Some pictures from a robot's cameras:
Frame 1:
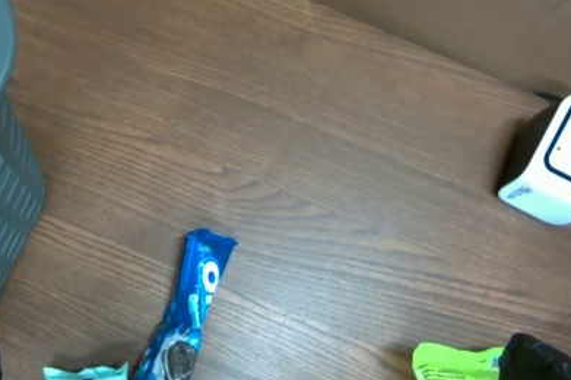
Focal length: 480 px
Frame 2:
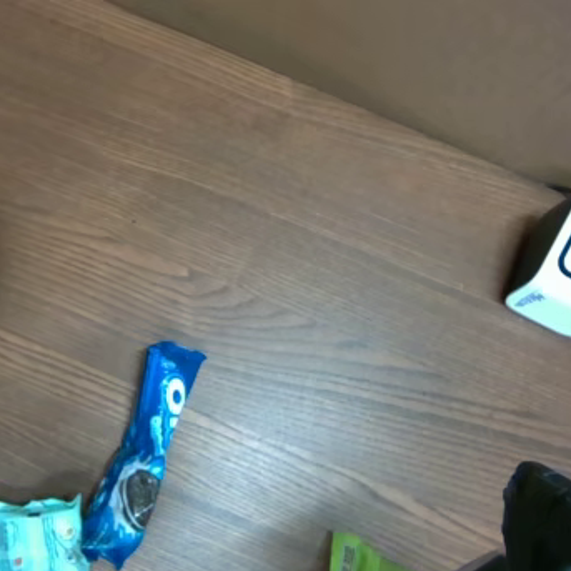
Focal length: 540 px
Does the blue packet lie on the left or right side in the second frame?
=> left
